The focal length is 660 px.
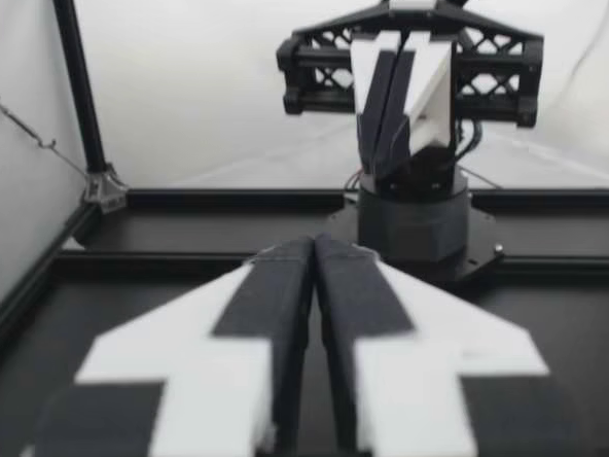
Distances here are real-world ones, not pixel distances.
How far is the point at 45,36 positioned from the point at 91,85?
0.249 ft

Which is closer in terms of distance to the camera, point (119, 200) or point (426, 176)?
point (426, 176)

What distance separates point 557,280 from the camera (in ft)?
2.002

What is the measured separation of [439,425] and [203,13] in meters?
0.738

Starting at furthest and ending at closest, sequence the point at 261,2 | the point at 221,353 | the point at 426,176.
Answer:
the point at 261,2
the point at 426,176
the point at 221,353

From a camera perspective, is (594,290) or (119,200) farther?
(119,200)

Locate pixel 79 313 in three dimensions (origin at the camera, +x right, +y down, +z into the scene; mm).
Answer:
(-209, 79, 617)

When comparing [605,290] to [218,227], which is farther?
[218,227]

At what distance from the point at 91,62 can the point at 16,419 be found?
426 millimetres

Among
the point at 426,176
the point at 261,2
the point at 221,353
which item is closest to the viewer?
the point at 221,353

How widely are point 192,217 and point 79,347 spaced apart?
0.223 m

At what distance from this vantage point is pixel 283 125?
0.800 metres

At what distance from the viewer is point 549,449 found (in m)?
0.053

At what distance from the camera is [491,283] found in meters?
0.613

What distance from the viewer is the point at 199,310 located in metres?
0.078

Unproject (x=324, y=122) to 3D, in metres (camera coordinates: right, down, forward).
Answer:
(0.024, -0.128, 0.796)

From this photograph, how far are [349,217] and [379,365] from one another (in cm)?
61.7

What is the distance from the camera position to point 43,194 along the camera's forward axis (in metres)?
0.700

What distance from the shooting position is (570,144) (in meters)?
0.812

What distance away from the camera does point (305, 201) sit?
0.764m

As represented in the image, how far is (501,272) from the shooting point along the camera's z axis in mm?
629

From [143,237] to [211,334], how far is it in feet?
2.196

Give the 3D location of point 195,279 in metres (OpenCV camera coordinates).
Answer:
(-0.107, 0.051, 0.654)
